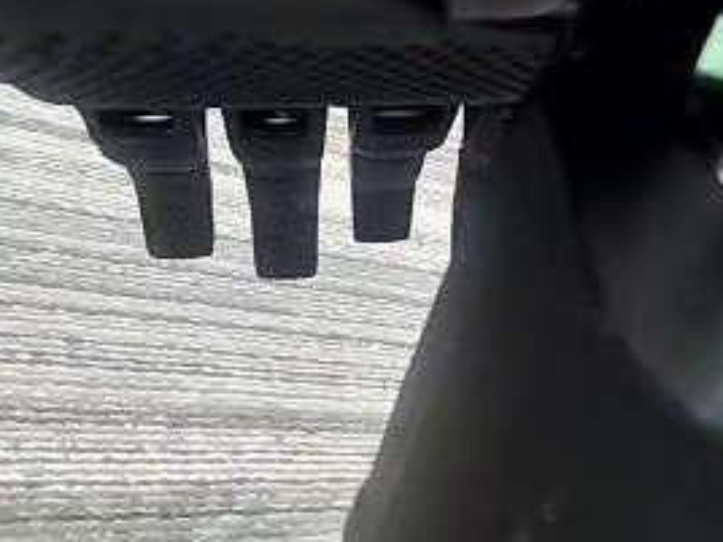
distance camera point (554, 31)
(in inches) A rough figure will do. 3
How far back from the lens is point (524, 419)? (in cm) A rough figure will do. 6
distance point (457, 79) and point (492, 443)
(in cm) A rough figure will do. 4
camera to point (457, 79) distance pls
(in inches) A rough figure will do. 3
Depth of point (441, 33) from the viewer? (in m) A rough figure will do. 0.07
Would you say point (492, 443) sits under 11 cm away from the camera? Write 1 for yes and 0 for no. 1
